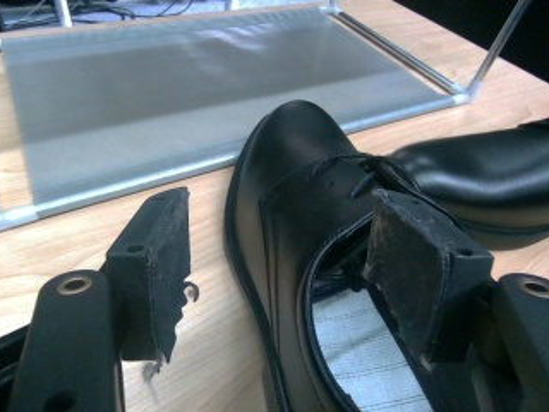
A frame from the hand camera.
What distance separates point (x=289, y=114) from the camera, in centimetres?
27.5
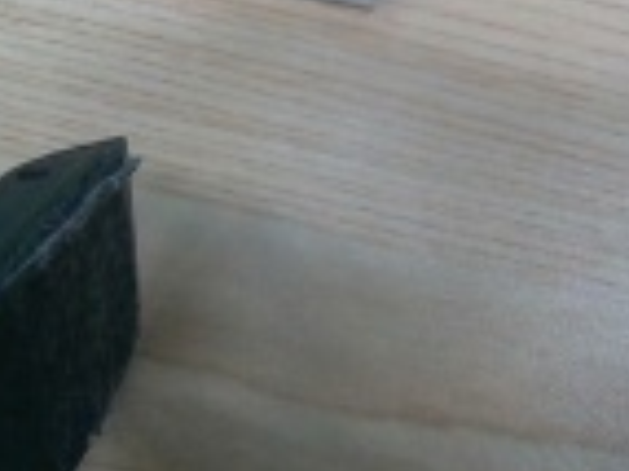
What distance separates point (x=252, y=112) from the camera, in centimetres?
11.5
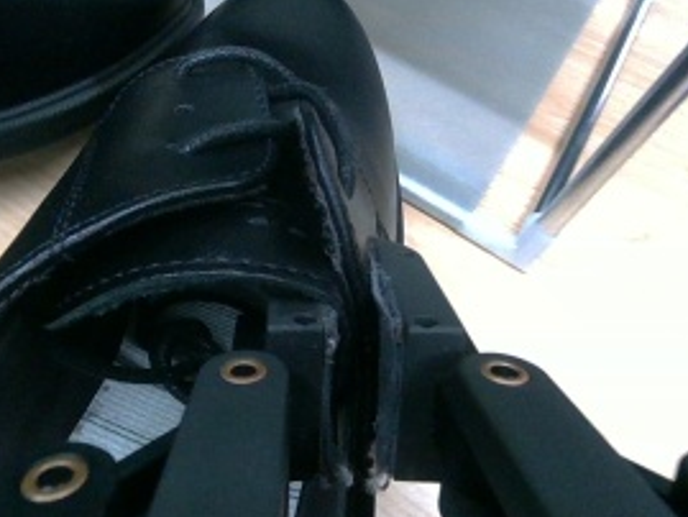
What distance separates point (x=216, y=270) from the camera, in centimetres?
9.1
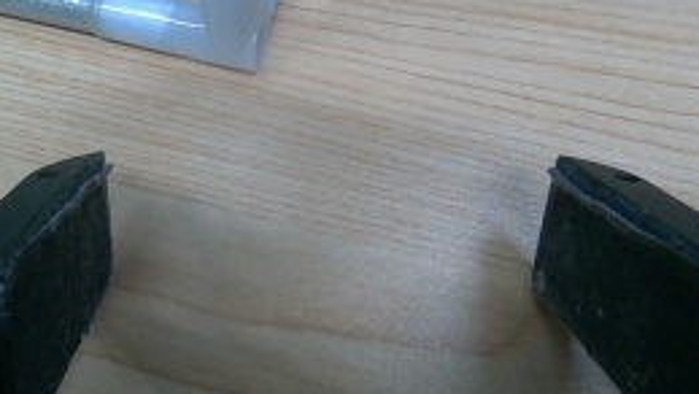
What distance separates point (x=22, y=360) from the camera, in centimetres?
5.9
